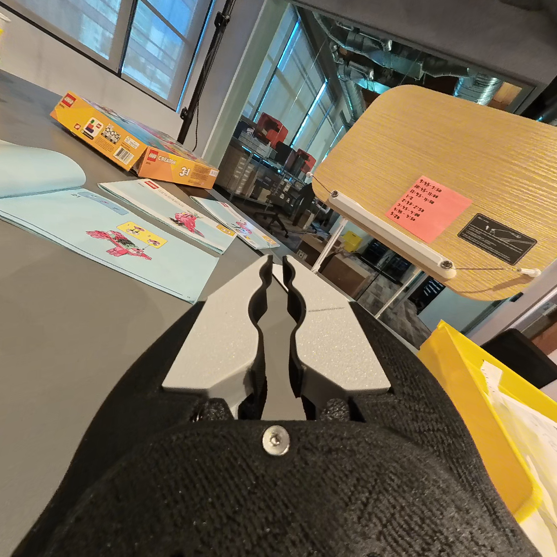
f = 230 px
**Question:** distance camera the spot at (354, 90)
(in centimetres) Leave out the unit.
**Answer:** 447.5

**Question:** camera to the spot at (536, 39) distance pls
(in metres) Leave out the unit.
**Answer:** 1.814

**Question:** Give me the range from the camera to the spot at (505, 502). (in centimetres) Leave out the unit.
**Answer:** 11.1

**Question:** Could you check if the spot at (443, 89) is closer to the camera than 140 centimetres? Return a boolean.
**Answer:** false

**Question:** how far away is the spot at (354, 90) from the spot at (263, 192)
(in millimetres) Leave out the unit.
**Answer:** 2634

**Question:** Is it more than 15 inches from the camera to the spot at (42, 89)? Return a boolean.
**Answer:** true

